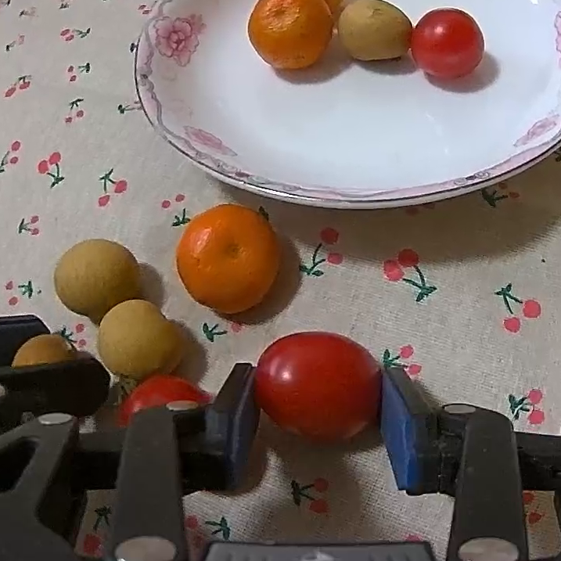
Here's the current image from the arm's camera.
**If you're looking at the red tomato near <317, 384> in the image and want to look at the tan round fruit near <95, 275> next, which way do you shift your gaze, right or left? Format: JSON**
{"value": "left"}

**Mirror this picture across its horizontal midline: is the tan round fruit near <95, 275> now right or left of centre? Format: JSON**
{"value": "left"}

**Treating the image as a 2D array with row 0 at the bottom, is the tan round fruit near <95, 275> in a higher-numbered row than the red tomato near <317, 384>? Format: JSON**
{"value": "yes"}

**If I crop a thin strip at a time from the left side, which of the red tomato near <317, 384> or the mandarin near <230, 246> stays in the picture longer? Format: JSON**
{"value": "the red tomato"}

